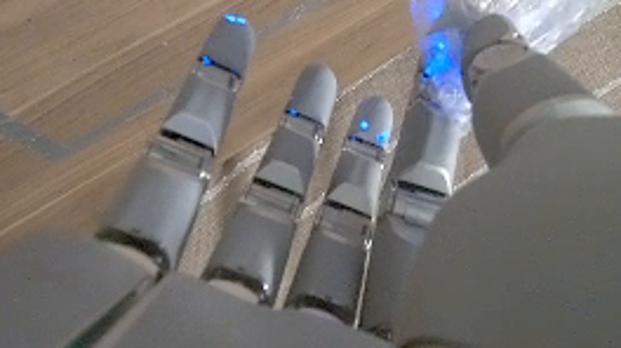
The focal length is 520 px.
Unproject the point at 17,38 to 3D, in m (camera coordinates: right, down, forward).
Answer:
(-0.199, -0.086, 0.385)

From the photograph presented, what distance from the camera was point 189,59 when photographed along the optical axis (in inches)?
20.40

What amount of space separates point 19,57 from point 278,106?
0.374m

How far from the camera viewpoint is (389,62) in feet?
2.696

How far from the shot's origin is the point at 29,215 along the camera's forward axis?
608 millimetres

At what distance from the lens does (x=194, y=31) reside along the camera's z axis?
1.594ft

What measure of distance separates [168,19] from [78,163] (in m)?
0.200

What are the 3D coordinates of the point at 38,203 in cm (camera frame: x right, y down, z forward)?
(-28.9, 3.0, 59.6)

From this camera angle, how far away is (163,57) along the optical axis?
49.1cm

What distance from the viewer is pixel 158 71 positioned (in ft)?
1.663

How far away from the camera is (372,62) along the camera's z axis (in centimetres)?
78.4

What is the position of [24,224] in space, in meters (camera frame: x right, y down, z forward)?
(-0.317, 0.053, 0.621)

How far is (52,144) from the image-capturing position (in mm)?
517

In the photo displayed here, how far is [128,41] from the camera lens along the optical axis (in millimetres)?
448
